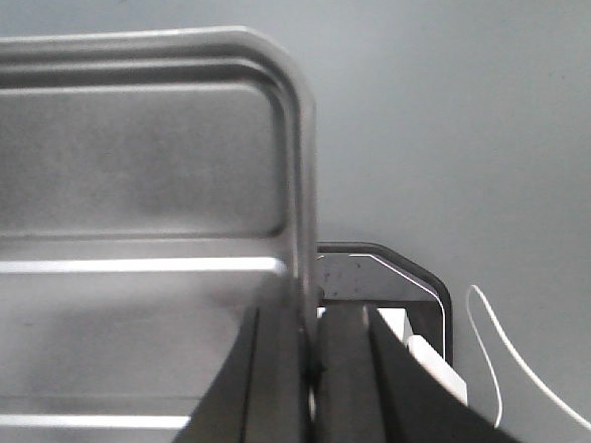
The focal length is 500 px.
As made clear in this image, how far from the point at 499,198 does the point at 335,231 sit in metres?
0.36

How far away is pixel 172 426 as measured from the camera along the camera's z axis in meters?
0.15

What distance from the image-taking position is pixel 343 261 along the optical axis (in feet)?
3.66

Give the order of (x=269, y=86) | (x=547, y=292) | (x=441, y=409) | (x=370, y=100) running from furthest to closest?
(x=547, y=292), (x=370, y=100), (x=269, y=86), (x=441, y=409)

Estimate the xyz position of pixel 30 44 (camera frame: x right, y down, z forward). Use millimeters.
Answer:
(-64, -43, 122)

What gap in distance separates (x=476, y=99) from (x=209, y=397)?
0.89m

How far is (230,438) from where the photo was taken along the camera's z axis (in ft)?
0.25

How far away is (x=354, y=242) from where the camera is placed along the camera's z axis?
1.12 meters

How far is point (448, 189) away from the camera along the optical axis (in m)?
0.90

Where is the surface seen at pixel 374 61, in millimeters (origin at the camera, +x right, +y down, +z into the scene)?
(143, -292, 897)

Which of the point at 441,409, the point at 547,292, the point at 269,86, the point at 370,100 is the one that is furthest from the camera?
the point at 547,292

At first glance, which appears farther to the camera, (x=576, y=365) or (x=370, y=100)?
(x=576, y=365)

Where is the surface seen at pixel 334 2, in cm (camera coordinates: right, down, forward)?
(7.3, -40.9, 91.5)

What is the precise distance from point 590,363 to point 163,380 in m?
1.36

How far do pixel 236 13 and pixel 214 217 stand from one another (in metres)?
1.16

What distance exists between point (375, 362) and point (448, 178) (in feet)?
2.79

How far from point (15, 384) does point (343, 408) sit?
11.2cm

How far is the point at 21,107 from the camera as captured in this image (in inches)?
5.20

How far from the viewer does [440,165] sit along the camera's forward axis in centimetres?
89.4

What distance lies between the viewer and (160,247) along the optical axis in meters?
0.14

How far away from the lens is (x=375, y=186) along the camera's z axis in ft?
3.08

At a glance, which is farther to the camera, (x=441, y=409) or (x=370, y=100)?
(x=370, y=100)
